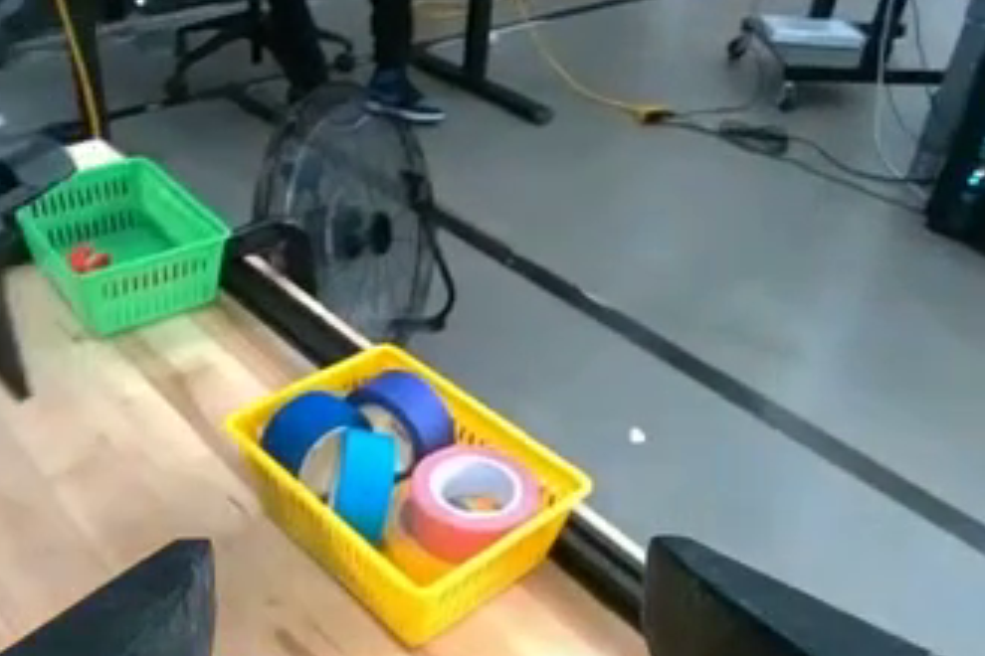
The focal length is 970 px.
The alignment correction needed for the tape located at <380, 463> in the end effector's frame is 2 millimeters right and 129 millimeters down.
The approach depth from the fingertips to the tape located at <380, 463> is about 323 millimeters.
